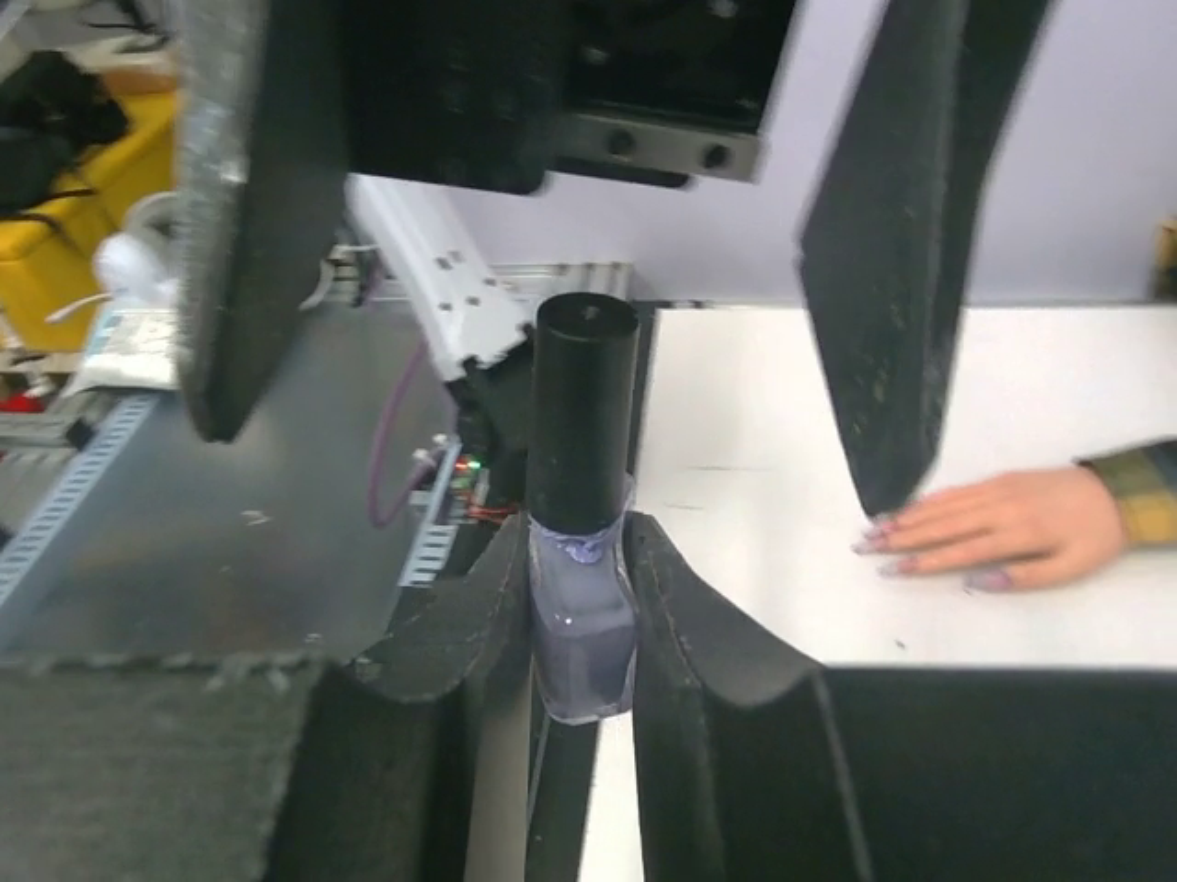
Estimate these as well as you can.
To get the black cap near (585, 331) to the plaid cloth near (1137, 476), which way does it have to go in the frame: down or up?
Down
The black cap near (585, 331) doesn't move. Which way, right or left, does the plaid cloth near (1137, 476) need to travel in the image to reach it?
Left
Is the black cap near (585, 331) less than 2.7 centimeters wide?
Yes
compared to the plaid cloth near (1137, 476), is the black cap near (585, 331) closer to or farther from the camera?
Closer
